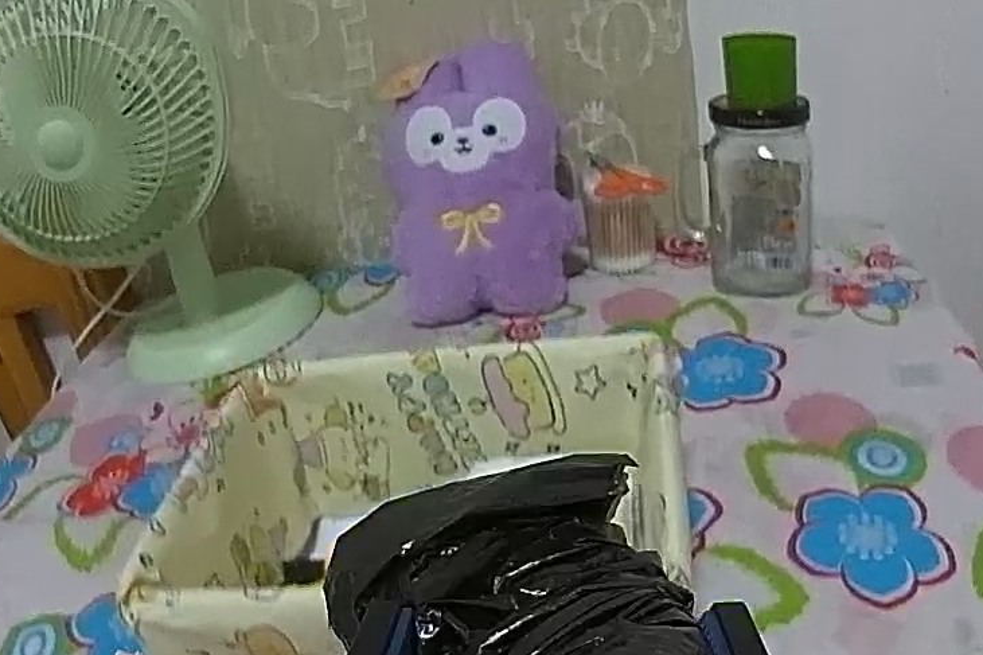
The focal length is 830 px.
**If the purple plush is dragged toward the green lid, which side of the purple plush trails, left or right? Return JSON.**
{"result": "left"}

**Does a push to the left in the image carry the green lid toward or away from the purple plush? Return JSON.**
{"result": "toward"}

